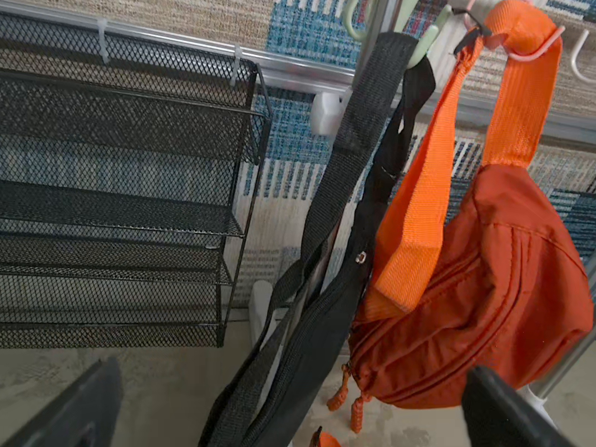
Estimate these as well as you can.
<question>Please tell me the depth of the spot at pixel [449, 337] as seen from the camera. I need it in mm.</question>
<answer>338</answer>
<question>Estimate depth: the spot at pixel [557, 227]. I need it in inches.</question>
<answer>11.8</answer>
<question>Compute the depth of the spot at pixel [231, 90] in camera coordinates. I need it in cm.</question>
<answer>39.7</answer>
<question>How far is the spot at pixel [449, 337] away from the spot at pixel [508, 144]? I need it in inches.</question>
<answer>6.4</answer>
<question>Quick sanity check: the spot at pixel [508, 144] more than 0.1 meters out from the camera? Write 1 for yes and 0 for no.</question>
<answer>1</answer>
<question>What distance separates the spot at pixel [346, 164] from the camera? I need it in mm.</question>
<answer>238</answer>
